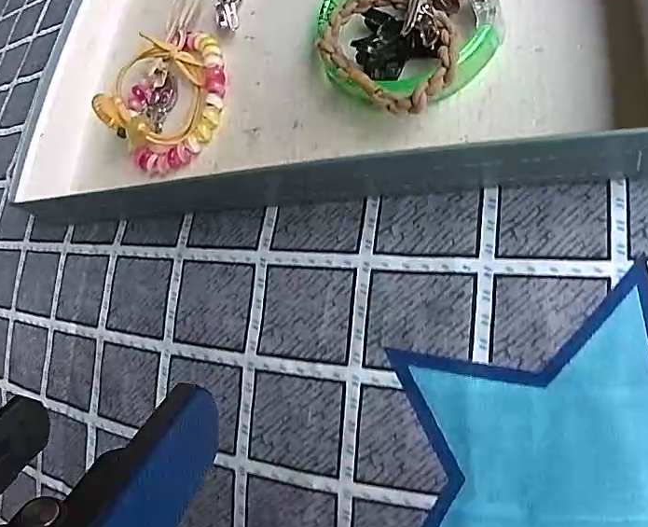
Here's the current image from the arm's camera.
[INFO] the surface at (495,308) depth (from camera): 178 mm
[INFO] the surface at (502,146) depth (from camera): 155 mm
[INFO] the surface at (641,36) depth (from camera): 171 mm
[INFO] the surface at (250,328) depth (from camera): 219 mm
[INFO] the surface at (533,131) depth (from camera): 184 mm
